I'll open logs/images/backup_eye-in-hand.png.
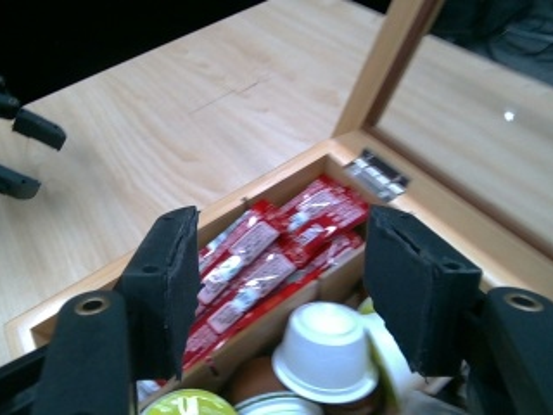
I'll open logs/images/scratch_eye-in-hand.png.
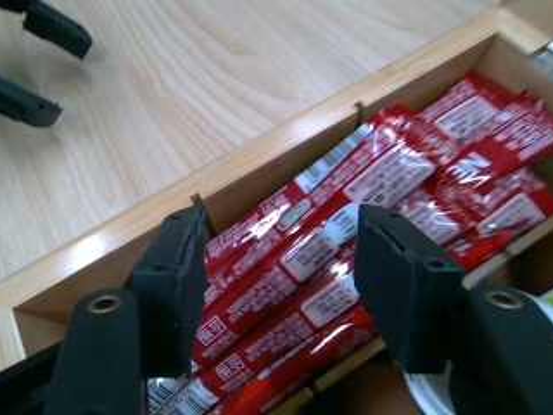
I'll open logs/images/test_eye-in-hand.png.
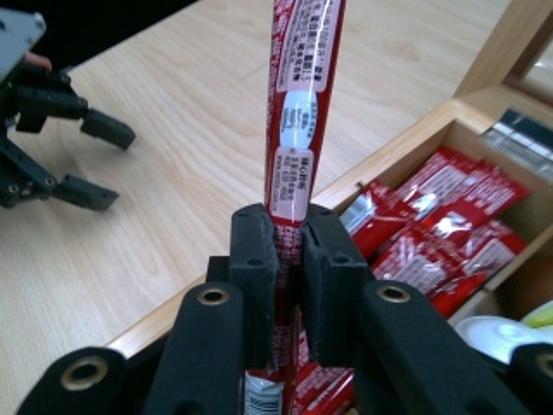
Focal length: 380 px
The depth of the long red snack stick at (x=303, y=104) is 3.4 inches.
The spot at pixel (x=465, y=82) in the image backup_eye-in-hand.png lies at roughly 16.7 inches from the camera.
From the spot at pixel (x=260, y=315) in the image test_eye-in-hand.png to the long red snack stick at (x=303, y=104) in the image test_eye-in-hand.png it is 1.9 inches.
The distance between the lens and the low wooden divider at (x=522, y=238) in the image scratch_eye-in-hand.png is 4.7 inches.
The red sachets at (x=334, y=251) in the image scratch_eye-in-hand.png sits 4.8 inches from the camera.
